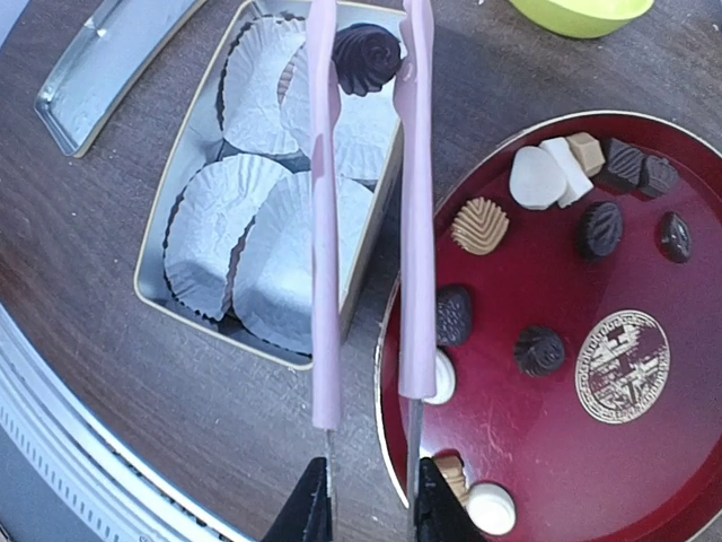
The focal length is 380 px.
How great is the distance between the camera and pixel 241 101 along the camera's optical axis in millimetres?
224

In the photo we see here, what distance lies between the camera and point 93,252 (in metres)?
0.246

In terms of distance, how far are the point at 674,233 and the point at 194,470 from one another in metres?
0.354

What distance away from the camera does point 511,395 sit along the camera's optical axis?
0.200m

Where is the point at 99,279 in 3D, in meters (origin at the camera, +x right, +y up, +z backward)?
(-0.204, -0.008, -0.244)

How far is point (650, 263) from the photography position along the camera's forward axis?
0.628 ft

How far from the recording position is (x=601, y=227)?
0.182 metres

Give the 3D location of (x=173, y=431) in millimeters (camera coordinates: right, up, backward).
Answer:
(-137, -115, -231)

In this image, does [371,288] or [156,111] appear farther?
[156,111]

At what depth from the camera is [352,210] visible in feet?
0.703

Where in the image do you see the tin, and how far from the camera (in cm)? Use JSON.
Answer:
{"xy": [153, 263], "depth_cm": 19.7}

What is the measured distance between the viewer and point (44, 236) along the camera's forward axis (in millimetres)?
257

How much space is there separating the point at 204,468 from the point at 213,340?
0.095 m

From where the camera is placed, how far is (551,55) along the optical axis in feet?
0.683

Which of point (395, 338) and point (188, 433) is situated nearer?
point (395, 338)

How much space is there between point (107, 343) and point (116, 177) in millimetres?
127

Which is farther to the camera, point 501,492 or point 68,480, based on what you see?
point 68,480

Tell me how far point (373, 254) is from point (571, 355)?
13.0cm
